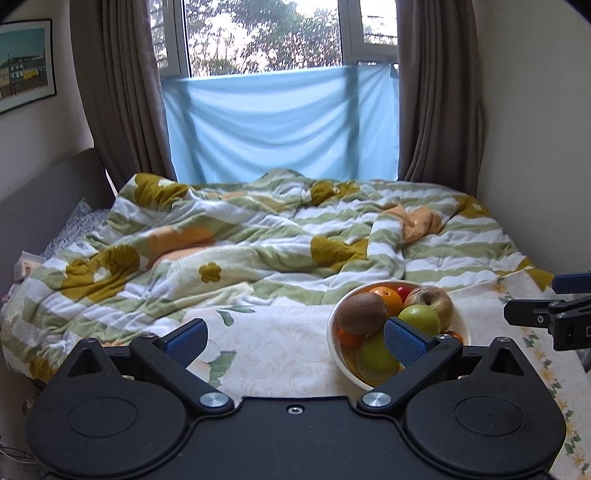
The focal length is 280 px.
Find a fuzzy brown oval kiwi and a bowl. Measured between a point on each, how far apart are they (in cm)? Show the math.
Fuzzy brown oval kiwi: at (362, 314), depth ≈ 30.8 cm
Bowl: at (349, 357), depth ≈ 33.2 cm
Gap across the image ≈ 6.3 cm
Depth gap = 33.2 - 30.8 = 2.4 cm
Straight-line distance = √(gap across the image² + depth gap²) = √(6.3² + 2.4²) = 6.7 cm
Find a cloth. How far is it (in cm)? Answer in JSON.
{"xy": [438, 44], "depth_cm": 87.0}
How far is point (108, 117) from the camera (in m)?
1.101
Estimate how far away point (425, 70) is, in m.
0.983
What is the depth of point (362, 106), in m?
1.293
